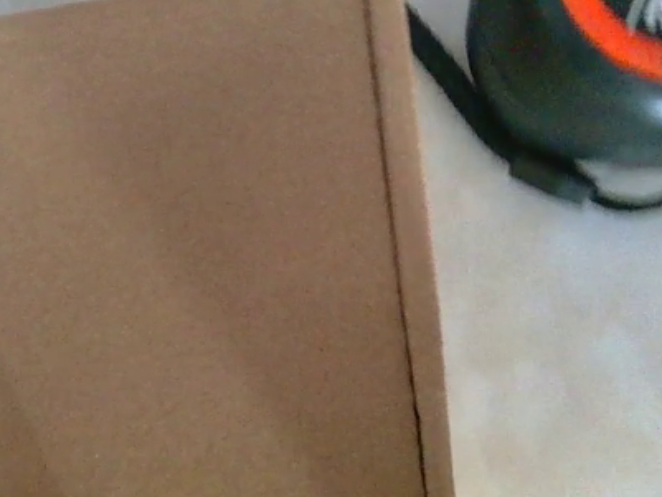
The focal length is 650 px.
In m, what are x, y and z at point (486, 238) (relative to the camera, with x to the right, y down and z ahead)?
(0.033, -0.002, 0.144)

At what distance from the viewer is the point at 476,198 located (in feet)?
0.477

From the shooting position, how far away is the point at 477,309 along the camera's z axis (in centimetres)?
14.1

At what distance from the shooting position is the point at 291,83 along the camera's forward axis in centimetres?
9.2

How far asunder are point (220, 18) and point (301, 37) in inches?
0.47

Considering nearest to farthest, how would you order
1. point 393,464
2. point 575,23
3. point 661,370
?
point 393,464, point 575,23, point 661,370

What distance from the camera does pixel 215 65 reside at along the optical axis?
0.093m

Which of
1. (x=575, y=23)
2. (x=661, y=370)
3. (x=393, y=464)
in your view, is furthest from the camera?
(x=661, y=370)

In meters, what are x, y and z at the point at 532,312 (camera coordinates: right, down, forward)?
(0.042, 0.014, 0.141)

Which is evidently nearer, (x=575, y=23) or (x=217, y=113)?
(x=217, y=113)

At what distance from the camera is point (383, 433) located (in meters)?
0.087

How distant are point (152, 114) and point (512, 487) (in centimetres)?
10.2

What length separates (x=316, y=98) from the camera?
9.2 centimetres

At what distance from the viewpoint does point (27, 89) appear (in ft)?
0.306

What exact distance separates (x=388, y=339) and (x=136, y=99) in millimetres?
49

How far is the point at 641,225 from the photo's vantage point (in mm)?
144

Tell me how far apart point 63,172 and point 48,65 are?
0.016 m

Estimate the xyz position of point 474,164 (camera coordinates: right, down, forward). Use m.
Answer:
(0.031, -0.018, 0.147)

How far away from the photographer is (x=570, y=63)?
117 mm

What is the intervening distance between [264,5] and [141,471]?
2.67 inches

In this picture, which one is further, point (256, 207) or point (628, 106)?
point (628, 106)

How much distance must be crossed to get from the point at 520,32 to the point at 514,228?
41 mm

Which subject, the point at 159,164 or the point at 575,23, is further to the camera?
the point at 575,23
